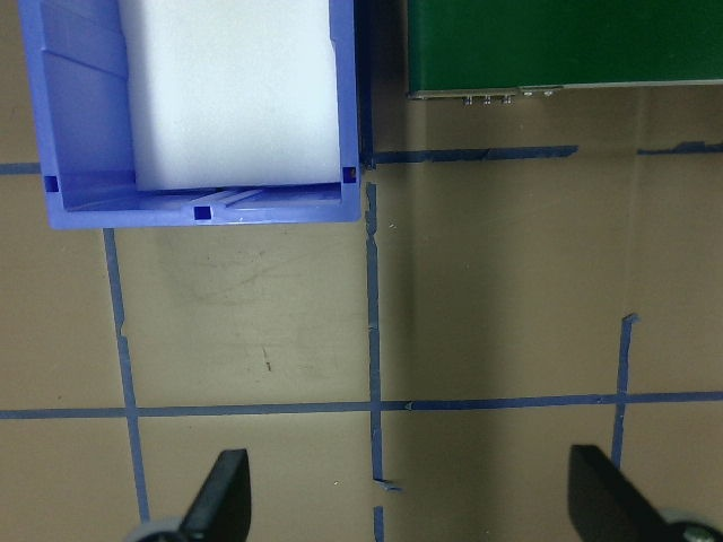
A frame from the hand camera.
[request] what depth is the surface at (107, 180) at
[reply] 39.0cm
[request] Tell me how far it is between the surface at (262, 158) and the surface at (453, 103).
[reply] 16.9cm
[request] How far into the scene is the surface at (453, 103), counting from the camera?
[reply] 44.9cm
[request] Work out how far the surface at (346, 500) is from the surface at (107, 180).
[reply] 37.9cm
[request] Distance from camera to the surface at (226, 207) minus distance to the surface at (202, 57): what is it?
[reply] -8.5cm
